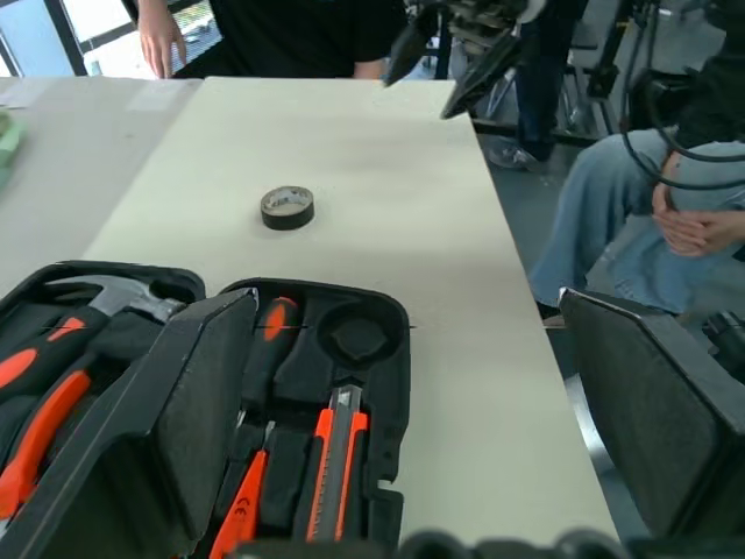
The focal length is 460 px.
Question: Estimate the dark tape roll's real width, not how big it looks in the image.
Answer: ~49 mm

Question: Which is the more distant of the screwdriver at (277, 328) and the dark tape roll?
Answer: the dark tape roll

